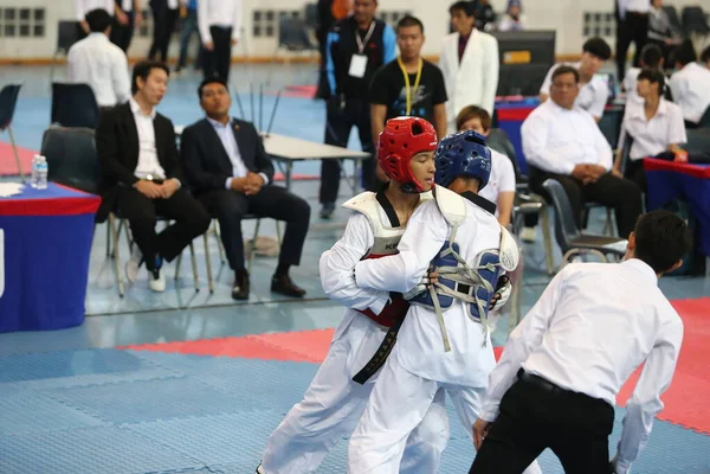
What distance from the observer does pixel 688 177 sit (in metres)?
15.8

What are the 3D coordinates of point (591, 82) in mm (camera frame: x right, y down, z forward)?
(2045, -1338, 18926)

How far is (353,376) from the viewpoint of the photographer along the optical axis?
7397 millimetres

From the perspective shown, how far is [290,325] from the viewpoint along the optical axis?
13.2 metres

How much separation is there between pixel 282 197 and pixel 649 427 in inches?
323

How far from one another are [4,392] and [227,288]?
158 inches

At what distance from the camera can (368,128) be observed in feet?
60.0

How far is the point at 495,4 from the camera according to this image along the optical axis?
42215 mm

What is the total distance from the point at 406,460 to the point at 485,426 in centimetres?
94

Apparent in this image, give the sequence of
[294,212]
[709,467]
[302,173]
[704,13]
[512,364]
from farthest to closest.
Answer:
[704,13], [302,173], [294,212], [709,467], [512,364]

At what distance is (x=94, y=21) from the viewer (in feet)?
63.6

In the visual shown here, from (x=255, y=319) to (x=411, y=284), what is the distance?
6612 mm

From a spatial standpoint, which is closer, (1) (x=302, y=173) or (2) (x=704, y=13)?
(1) (x=302, y=173)

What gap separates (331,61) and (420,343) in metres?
11.7

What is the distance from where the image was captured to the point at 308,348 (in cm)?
1245

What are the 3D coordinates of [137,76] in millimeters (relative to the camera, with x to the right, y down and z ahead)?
(-1438, -1062, 14467)

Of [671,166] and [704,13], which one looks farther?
[704,13]

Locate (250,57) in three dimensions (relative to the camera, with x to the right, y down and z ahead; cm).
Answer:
(-198, -339, 4129)

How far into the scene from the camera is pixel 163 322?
1318 cm

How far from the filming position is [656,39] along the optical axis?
112ft

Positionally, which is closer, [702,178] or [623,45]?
[702,178]

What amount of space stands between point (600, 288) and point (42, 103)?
2414 cm

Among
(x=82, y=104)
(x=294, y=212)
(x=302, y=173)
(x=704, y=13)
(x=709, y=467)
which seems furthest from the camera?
(x=704, y=13)
